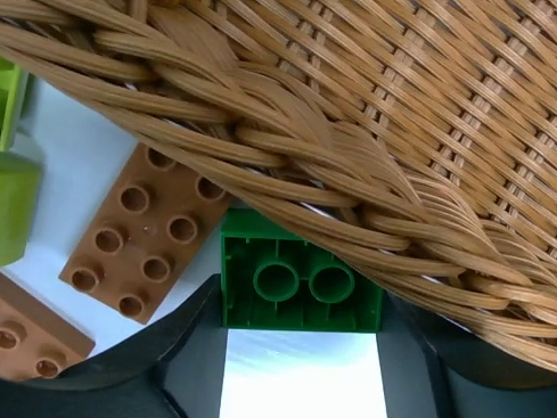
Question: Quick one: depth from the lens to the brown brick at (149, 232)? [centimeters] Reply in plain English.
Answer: From where the picture was taken, the brown brick at (149, 232) is about 13.9 cm away.

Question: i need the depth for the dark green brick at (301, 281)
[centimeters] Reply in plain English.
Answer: The scene depth at the dark green brick at (301, 281) is 13.6 cm.

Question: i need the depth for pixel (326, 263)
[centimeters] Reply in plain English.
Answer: The camera is separated from pixel (326, 263) by 12.2 cm.

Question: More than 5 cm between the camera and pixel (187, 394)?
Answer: yes

